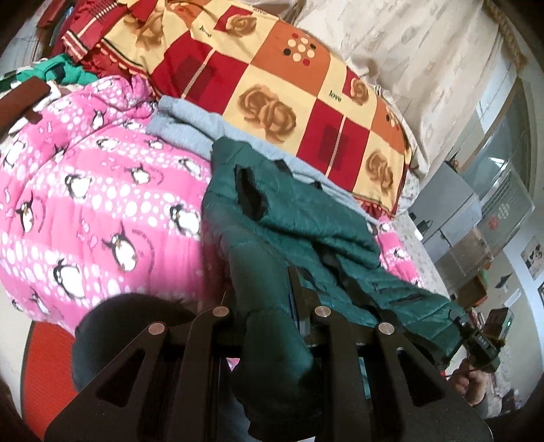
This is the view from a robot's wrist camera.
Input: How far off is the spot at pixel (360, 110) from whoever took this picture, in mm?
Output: 691 mm
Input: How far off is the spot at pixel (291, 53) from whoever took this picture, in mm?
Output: 554 mm
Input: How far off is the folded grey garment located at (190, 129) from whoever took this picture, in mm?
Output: 468 mm
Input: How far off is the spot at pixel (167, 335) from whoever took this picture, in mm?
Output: 66 mm
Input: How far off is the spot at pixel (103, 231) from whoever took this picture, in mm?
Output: 202 mm
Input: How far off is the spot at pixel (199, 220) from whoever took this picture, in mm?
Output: 302 mm
